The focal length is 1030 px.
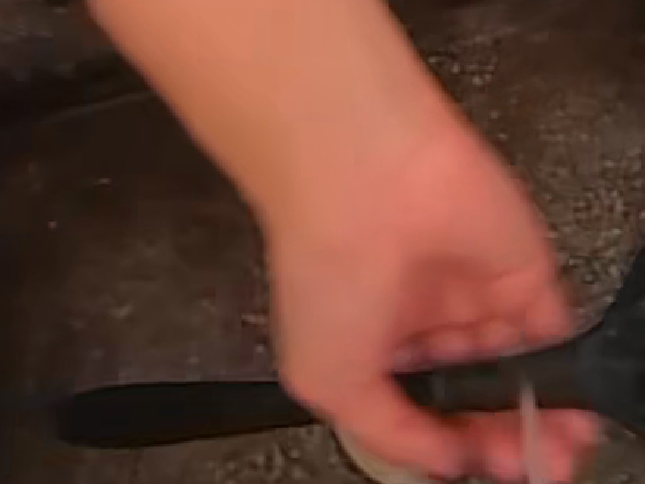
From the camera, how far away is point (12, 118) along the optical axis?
22.60 inches

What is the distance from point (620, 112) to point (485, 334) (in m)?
0.274

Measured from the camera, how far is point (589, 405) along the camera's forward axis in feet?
0.948

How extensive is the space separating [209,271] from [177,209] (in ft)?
0.127

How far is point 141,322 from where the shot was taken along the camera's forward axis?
54.5 cm

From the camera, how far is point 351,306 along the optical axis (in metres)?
0.261

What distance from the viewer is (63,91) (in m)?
0.547

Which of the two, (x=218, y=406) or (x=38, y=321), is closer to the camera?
(x=218, y=406)

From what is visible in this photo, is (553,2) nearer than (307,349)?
No

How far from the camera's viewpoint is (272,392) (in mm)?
390

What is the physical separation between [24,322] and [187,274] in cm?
8.5

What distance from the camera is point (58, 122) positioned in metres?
0.572

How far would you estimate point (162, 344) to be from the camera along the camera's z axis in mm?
539

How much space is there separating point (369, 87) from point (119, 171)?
34.2cm

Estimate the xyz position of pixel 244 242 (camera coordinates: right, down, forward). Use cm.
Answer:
(-4.0, 0.0, 54.9)

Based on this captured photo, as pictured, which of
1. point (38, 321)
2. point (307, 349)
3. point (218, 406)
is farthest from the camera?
point (38, 321)

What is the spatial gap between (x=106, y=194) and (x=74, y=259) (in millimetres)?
38

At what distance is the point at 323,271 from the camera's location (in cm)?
25.6

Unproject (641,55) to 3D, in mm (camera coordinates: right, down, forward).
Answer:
(178, -104, 556)

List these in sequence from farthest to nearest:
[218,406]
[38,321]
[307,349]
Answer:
[38,321], [218,406], [307,349]

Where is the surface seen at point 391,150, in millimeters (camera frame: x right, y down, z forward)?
(17, -22, 248)

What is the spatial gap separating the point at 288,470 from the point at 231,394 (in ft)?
0.446
